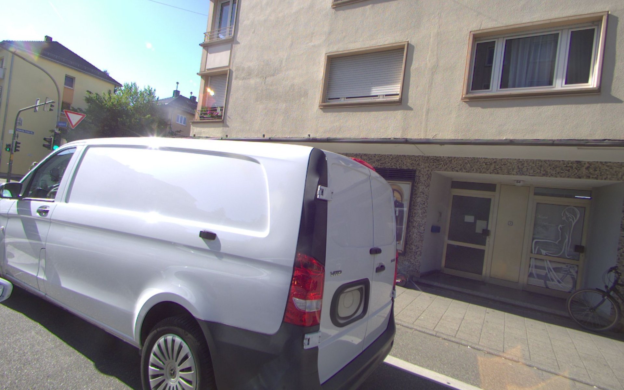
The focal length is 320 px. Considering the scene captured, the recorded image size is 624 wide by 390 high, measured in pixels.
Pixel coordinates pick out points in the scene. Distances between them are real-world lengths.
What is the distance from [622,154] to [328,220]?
20.3ft

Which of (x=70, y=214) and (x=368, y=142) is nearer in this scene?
(x=70, y=214)

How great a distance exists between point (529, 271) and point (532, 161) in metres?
2.57

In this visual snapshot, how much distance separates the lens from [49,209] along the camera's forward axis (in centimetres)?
309

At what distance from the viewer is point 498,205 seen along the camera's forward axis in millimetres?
7757

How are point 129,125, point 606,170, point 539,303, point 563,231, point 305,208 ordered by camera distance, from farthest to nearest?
point 129,125 → point 563,231 → point 539,303 → point 606,170 → point 305,208

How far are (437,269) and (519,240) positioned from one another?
1.95m

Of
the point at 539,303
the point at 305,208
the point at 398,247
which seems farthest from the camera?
the point at 539,303

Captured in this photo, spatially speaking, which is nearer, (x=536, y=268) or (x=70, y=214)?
(x=70, y=214)

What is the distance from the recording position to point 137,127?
32057 mm

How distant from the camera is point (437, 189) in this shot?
774 cm

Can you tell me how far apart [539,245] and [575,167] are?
2088 millimetres

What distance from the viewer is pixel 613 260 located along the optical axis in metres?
5.78

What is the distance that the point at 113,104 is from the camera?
3144 centimetres

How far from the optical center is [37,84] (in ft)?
106

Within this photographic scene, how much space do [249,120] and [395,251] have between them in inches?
342

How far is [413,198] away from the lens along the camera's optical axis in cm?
749

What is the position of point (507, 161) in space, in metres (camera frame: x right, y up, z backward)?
(3.99, 0.84, -6.61)

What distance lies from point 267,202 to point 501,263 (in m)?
7.59

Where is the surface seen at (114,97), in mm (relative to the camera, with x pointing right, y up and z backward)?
(-20239, 10331, -32592)

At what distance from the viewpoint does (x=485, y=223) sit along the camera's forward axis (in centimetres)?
791

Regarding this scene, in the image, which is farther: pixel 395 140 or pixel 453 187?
pixel 453 187

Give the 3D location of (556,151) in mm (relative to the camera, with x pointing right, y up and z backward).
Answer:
(4259, 881, -5621)
